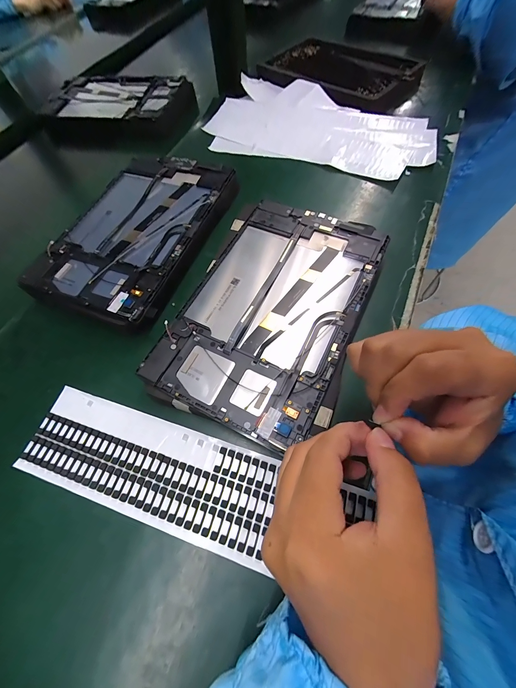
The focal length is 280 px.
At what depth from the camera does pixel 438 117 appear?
0.455m

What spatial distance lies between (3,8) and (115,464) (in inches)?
49.48

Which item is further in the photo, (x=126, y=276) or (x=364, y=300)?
(x=126, y=276)

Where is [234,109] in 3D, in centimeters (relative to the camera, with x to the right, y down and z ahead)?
(-3.8, -37.5, 44.5)

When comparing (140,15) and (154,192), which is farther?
(140,15)

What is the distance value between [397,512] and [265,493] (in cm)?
12.3

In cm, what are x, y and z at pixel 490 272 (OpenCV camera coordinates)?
(107.0, -32.9, 127.7)

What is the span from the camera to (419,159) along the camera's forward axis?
1.209 ft

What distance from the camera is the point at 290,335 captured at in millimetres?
245

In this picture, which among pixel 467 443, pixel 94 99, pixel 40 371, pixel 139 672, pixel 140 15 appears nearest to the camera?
pixel 467 443

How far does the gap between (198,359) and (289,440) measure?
0.101 meters

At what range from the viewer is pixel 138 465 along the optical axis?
0.747 ft

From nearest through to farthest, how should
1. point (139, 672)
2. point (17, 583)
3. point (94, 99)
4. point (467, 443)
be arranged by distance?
point (467, 443), point (139, 672), point (17, 583), point (94, 99)

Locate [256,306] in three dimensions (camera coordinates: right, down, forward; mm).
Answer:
(-1, -35, 259)

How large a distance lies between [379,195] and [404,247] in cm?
9.0

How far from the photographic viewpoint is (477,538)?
188 millimetres

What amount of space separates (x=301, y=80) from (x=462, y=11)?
0.347 metres

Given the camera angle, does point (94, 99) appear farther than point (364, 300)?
Yes

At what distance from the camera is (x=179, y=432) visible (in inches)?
9.33

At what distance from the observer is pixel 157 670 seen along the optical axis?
0.173m

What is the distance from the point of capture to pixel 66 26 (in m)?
0.795

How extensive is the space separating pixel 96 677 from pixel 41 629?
0.049m

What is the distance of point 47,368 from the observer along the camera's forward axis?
0.891 feet
